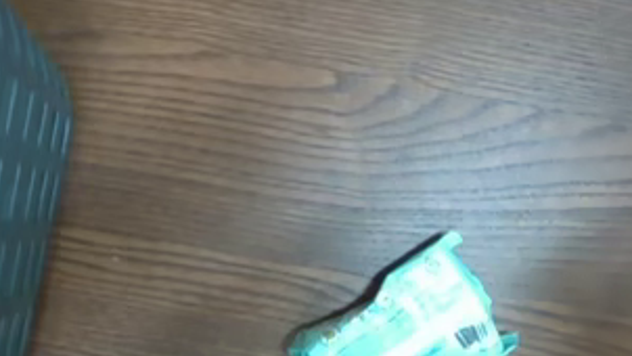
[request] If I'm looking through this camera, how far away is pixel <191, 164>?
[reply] Maybe 0.42 m.
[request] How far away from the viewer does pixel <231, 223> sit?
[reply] 0.42 m from the camera.
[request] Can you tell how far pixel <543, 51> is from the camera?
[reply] The depth is 0.43 m.
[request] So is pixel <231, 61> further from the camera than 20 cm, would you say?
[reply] yep
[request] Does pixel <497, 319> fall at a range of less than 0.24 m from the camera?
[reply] nope
